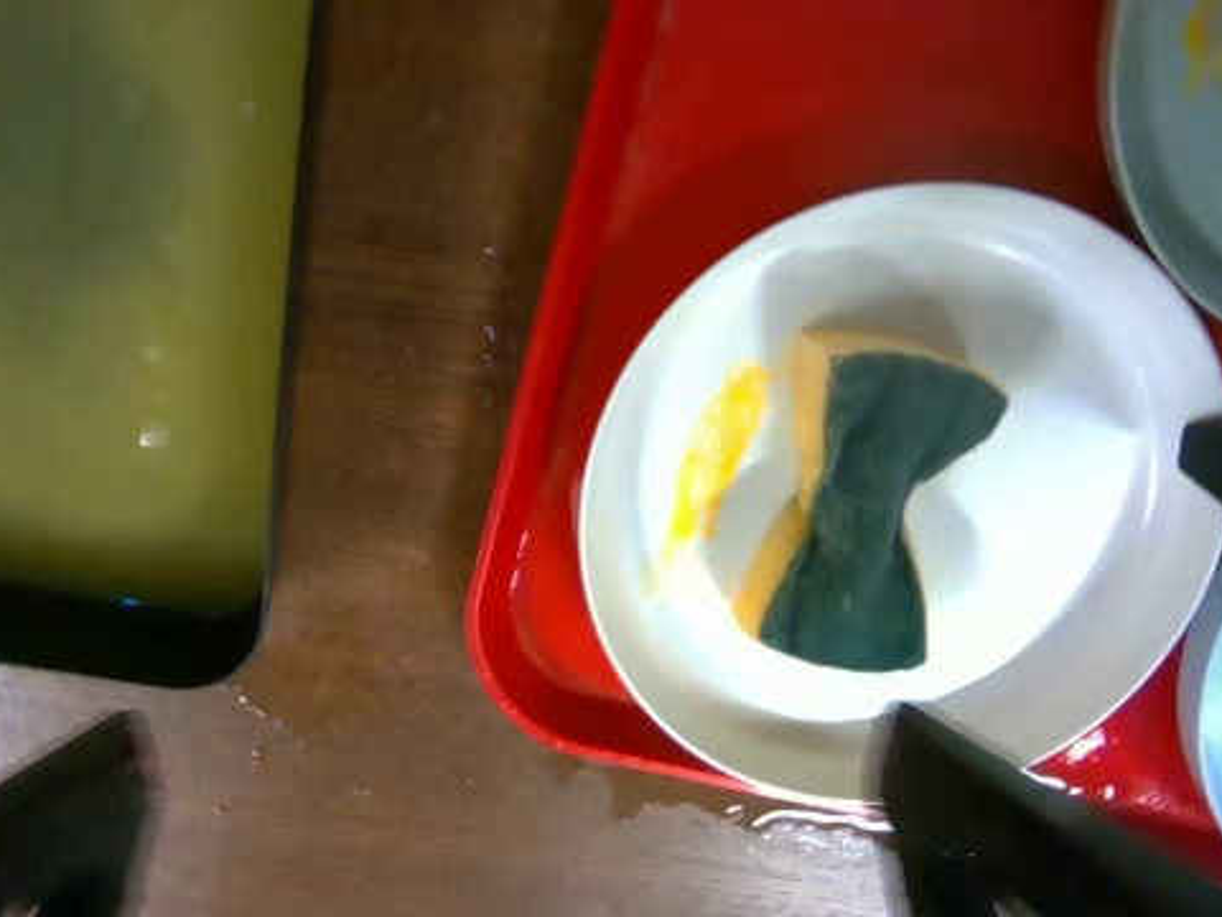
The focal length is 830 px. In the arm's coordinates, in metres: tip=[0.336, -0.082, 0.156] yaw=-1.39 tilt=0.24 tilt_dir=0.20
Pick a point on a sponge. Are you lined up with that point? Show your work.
Sponge: pixel (899, 408)
Where the gripper would land: (519, 464)
Offset right in the image ≈ 0.100 m
Offset up in the image ≈ 0.020 m
Image right, in the arm's axes = (cos(yaw), sin(yaw)) = (cos(-1.39), sin(-1.39)) = (0.180, -0.984)
Image up, in the arm's axes = (-sin(yaw), cos(yaw)) = (0.984, 0.180)
Move = offset right × image right + offset up × image up = 0.100 × (0.180, -0.984) + 0.020 × (0.984, 0.180) = (0.038, -0.095) m
Target = tip + move = (0.336, -0.082) + (0.038, -0.095) = (0.374, -0.177) m
Distance to move = √(0.038² + (-0.095)²) = 0.102 m
Lined up (within 0.02 m)? 0.102 ≥ 0.02, so no
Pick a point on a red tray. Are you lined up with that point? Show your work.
Red tray: pixel (775, 103)
Where the gripper would land: (519, 464)
Offset right in the image ≈ 0.071 m
Offset up in the image ≈ 0.102 m
Image right, in the arm's axes = (cos(yaw), sin(yaw)) = (cos(-1.39), sin(-1.39)) = (0.180, -0.984)
Image up, in the arm's axes = (-sin(yaw), cos(yaw)) = (0.984, 0.180)
Move = offset right × image right + offset up × image up = 0.071 × (0.180, -0.984) + 0.102 × (0.984, 0.180) = (0.113, -0.052) m
Target = tip + move = (0.336, -0.082) + (0.113, -0.052) = (0.449, -0.134) m
Distance to move = √(0.113² + (-0.052)²) = 0.124 m
Lined up (within 0.02 m)? 0.124 ≥ 0.02, so no
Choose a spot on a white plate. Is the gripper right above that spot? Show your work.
White plate: pixel (1062, 526)
Where the gripper would land: (519, 464)
Offset right in the image ≈ 0.171 m
Offset up in the image ≈ -0.021 m
Image right, in the arm's axes = (cos(yaw), sin(yaw)) = (cos(-1.39), sin(-1.39)) = (0.180, -0.984)
Image up, in the arm's axes = (-sin(yaw), cos(yaw)) = (0.984, 0.180)
Move = offset right × image right + offset up × image up = 0.171 × (0.180, -0.984) + (-0.021) × (0.984, 0.180) = (0.010, -0.172) m
Target = tip + move = (0.336, -0.082) + (0.010, -0.172) = (0.346, -0.254) m
Distance to move = √(0.010² + (-0.172)²) = 0.172 m
Lined up (within 0.02 m)? 0.172 ≥ 0.02, so no
